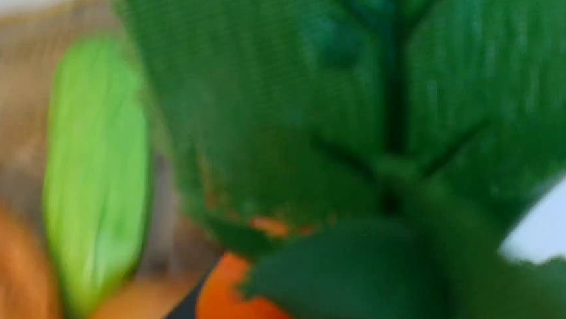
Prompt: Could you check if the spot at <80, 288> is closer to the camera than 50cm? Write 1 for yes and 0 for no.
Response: 1

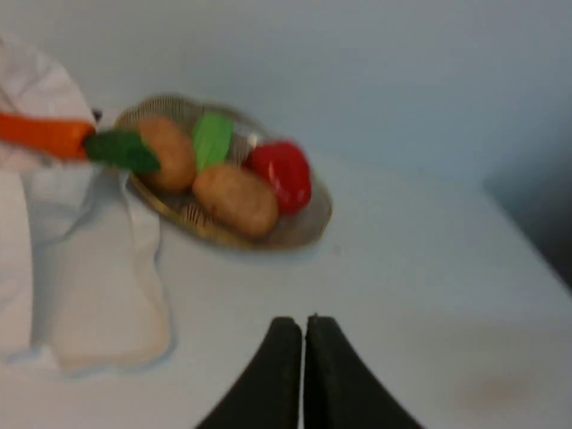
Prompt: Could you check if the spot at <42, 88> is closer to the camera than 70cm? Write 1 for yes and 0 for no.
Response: 1

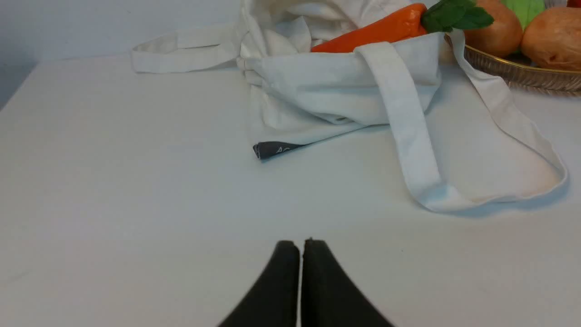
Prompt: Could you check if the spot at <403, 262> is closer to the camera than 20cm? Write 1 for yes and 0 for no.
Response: 0

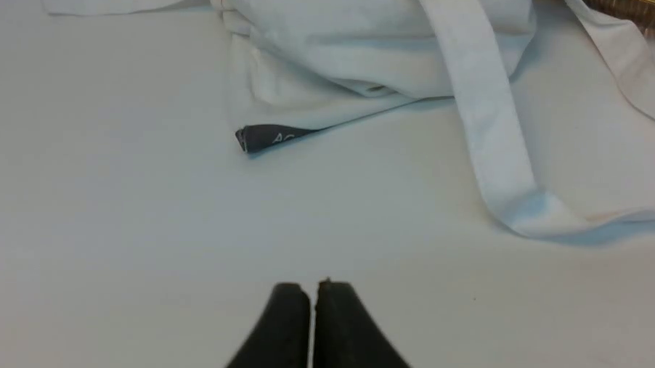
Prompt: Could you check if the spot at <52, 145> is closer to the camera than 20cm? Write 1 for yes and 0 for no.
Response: 0

